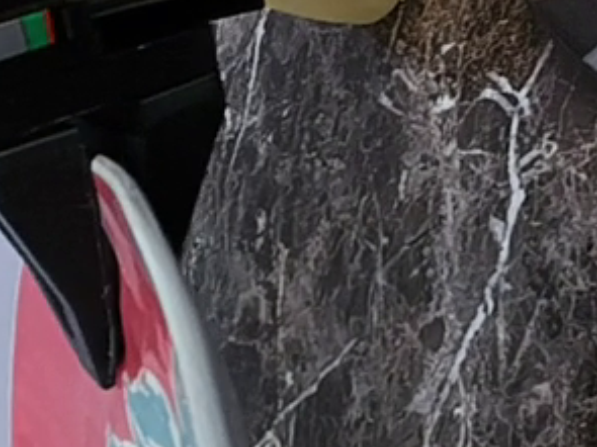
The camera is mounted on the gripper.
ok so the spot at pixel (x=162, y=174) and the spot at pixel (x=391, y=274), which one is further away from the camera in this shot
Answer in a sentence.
The spot at pixel (x=391, y=274) lies farther out.
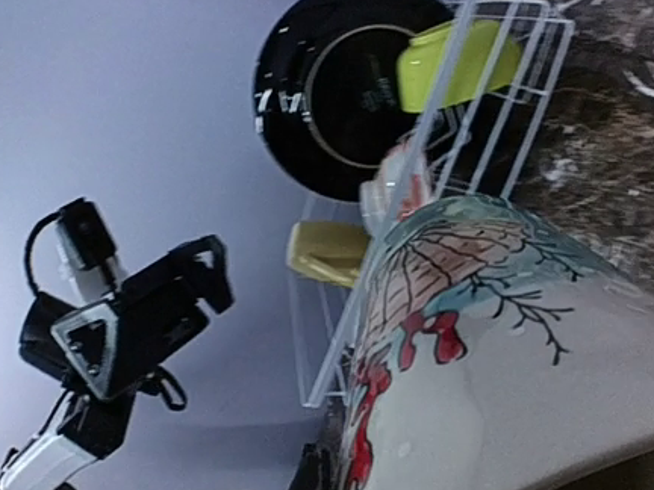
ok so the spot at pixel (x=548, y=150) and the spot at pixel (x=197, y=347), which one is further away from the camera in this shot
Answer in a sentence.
The spot at pixel (x=197, y=347) lies farther out.
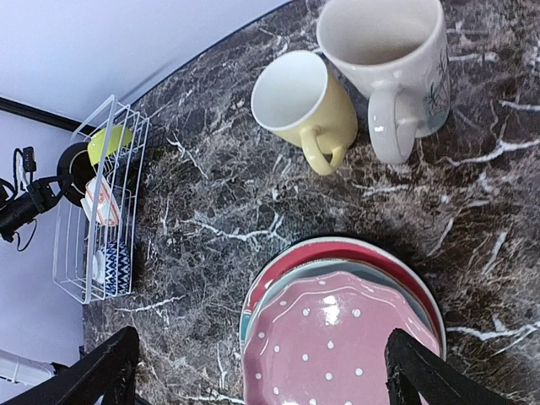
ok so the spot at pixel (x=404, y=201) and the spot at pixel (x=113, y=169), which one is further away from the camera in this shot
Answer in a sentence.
The spot at pixel (x=113, y=169) lies farther out.
